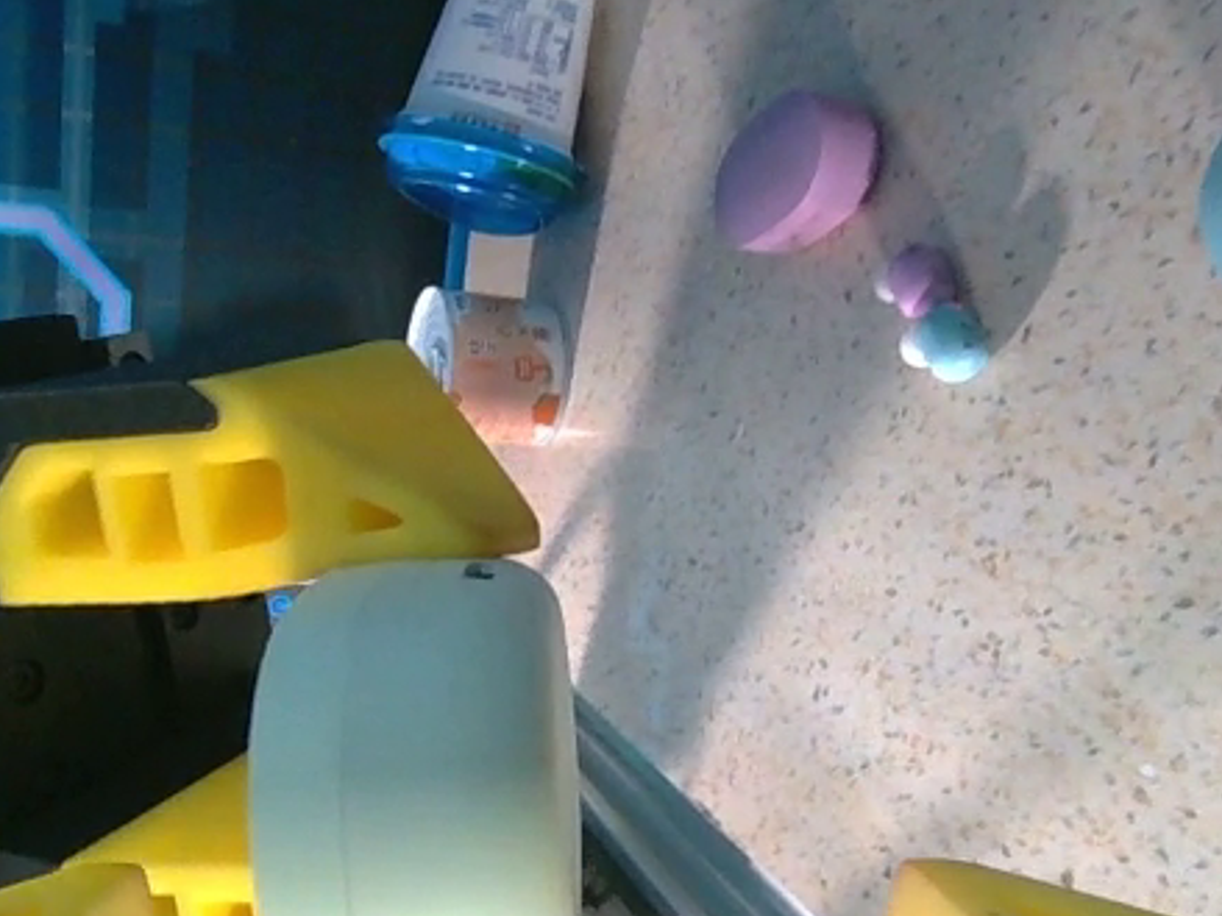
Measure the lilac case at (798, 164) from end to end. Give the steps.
Real size: about 4.7 cm
Endpoints: (781, 252), (813, 94)
Size in the image = sqrt((813 - 781)^2 + (252 - 94)^2) = 161 px
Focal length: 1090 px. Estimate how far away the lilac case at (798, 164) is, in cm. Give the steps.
Distance from the camera = focal length * real size / size in the image = 1090 * 4.7 / 161 = 31.8 cm
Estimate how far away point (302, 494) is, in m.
0.12
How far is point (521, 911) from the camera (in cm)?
9.5
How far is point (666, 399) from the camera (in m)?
0.44
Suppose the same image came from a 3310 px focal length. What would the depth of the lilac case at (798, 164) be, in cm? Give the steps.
Distance from the camera = focal length * real size / size in the image = 3310 * 4.7 / 161 = 96.6 cm
